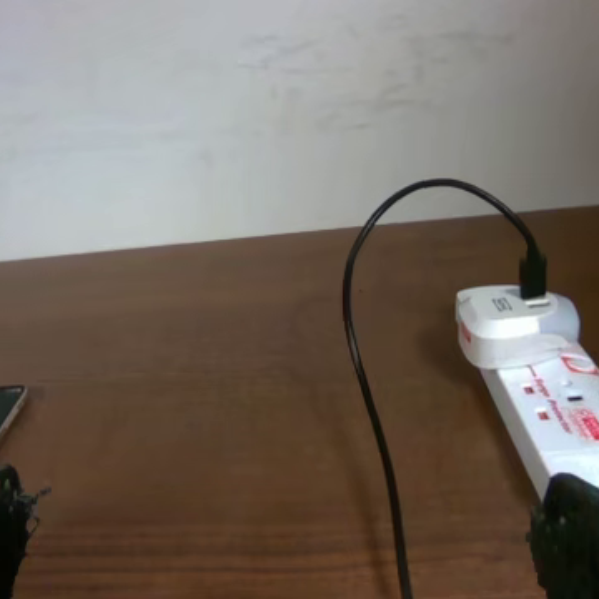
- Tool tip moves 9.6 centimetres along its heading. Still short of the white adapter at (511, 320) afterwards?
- Yes
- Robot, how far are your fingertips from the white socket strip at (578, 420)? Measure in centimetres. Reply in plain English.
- The distance separating the white socket strip at (578, 420) from the fingertips is 25.9 centimetres.
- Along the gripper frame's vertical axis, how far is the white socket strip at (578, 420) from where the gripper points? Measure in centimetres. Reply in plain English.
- In the tool frame, the vertical correction needed to align with the white socket strip at (578, 420) is 11.2 centimetres down.
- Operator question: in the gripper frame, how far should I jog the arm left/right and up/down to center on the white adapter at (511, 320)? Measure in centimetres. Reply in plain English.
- The alignment correction needed for the white adapter at (511, 320) in gripper coordinates is 13.7 centimetres right and 7.9 centimetres down.
